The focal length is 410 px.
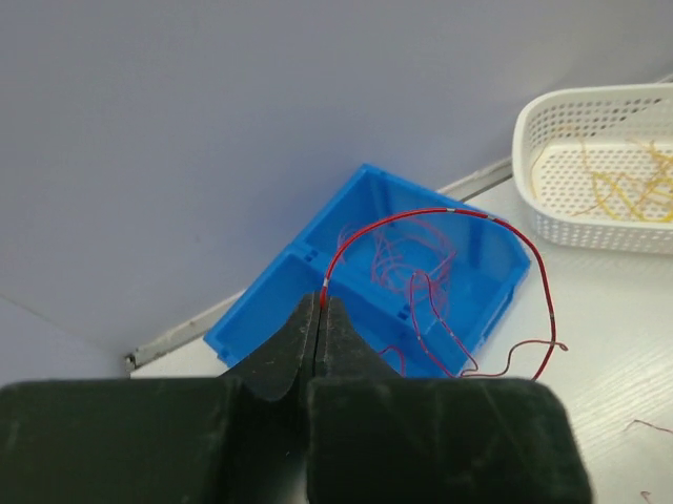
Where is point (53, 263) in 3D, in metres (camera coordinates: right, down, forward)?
(-0.327, 0.006, 0.465)

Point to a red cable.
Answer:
[504,224]

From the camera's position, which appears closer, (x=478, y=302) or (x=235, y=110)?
(x=235, y=110)

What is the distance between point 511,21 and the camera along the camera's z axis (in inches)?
18.98

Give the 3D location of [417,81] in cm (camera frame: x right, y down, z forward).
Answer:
(9.4, -21.2, 49.1)

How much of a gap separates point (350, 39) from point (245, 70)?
0.11m

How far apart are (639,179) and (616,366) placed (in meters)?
0.28

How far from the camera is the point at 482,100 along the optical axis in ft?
1.82

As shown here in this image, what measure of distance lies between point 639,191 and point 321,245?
436 millimetres

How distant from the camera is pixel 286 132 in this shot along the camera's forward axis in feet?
1.54

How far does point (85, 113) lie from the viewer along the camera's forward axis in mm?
370

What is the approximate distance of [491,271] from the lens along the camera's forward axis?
522mm

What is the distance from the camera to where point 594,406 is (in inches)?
16.96

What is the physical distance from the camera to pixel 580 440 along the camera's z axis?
41.8 cm

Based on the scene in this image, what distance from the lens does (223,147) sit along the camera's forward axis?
0.45 metres

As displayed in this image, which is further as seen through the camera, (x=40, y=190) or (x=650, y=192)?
(x=650, y=192)

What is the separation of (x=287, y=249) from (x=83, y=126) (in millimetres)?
240
